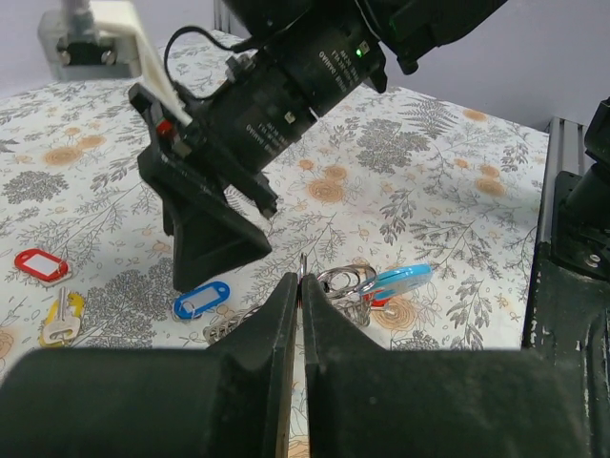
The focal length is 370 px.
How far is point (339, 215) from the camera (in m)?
0.41
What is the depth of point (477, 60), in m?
0.67
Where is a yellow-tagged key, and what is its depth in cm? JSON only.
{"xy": [74, 300], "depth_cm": 29.8}
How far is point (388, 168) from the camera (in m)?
0.49
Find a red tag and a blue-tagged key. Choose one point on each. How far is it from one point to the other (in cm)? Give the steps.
Red tag: at (36, 262), depth ≈ 31.6 cm
Blue-tagged key: at (211, 295), depth ≈ 31.4 cm
Difference in the image plane ≈ 15.4 cm
Depth difference = 31.6 - 31.4 = 0.2 cm
Straight-line distance = sqrt(difference in the image plane^2 + depth difference^2) = sqrt(15.4^2 + 0.2^2) = 15.4 cm
